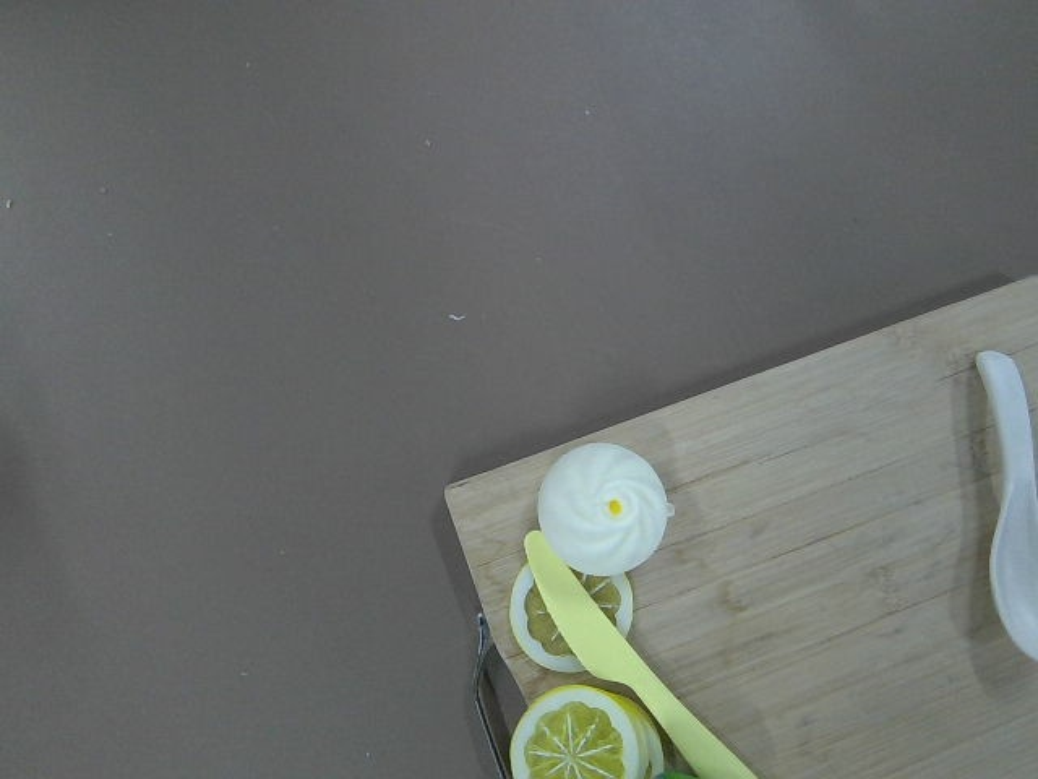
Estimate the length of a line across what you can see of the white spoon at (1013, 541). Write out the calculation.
Actual size ≈ 14.2 cm
Endpoints: (1002, 355), (1020, 649)
Size in pixels = sqrt((1020 - 1002)^2 + (649 - 355)^2) = 295 px
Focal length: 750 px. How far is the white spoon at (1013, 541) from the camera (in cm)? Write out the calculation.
Depth = focal length * actual size / size in pixels = 750 * 14.2 / 295 = 36.1 cm
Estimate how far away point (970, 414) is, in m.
0.380
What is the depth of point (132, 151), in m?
0.387
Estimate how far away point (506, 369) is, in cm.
38.4
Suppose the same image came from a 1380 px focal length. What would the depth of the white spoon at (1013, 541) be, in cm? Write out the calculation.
Depth = focal length * actual size / size in pixels = 1380 * 14.2 / 295 = 66.4 cm
